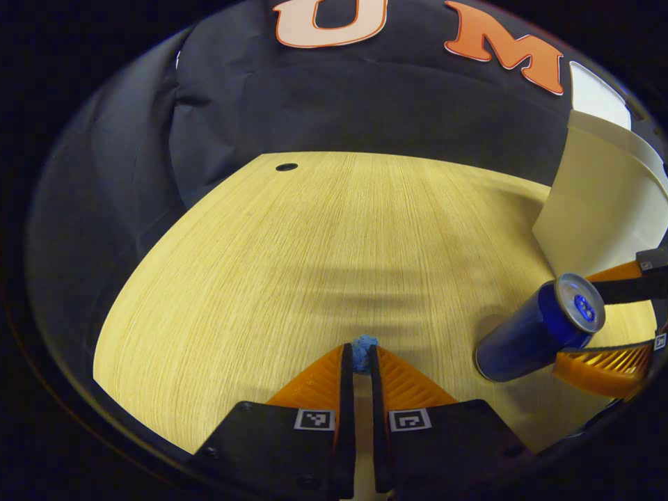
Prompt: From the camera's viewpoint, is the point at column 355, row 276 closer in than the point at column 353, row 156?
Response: Yes.

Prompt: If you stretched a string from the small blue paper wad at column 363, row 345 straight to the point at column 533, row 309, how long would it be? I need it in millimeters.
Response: 124 millimetres.

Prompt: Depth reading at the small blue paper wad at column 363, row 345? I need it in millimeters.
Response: 136 millimetres.

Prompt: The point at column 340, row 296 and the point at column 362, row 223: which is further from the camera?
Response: The point at column 362, row 223.

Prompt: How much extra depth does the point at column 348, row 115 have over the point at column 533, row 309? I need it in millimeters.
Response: 362 millimetres.

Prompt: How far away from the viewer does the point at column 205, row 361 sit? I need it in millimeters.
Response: 162 millimetres.

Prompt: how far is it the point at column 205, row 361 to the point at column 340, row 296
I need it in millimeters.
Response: 159 millimetres.

